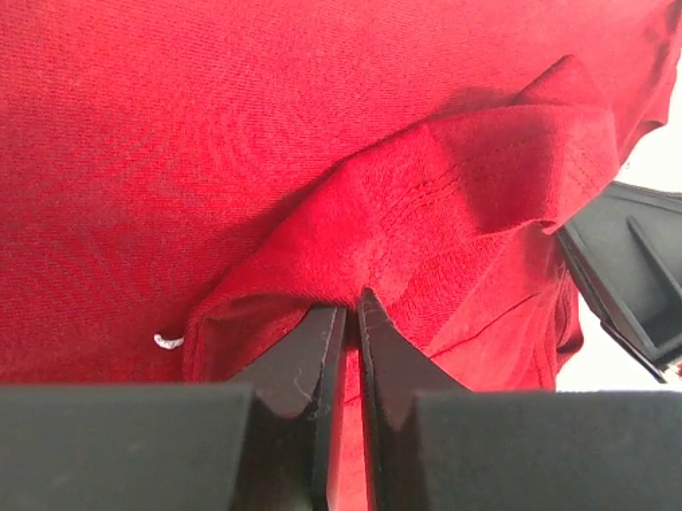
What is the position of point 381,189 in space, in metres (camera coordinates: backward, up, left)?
(-0.144, 0.018, -0.011)

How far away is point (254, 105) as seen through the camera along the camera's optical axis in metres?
0.117

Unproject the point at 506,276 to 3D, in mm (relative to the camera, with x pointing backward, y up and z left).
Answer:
(-231, -9, -73)

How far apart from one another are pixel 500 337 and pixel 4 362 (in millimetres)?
206

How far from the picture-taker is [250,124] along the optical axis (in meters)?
0.118

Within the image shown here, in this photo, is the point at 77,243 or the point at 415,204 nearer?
the point at 77,243

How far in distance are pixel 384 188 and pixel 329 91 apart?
31 mm

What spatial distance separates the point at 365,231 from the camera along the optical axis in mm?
137

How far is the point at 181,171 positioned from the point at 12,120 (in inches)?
1.29

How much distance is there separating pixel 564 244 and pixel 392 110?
0.114 m

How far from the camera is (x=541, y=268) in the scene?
0.247m

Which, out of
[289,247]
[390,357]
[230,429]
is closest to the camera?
[230,429]

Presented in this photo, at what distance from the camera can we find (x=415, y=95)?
0.487 feet

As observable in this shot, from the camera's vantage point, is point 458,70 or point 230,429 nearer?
point 230,429

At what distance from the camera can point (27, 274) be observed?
102 mm

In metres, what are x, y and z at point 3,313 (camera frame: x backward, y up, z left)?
(-0.102, -0.011, 0.064)

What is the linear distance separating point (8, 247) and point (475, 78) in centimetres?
13.3

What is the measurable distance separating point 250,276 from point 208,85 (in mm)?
45

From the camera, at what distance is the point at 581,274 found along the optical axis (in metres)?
0.224

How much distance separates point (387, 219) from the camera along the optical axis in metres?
0.145

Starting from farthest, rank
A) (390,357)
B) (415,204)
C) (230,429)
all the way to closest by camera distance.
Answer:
(415,204), (390,357), (230,429)

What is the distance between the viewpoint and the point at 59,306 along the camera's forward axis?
0.108 meters

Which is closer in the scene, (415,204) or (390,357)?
(390,357)
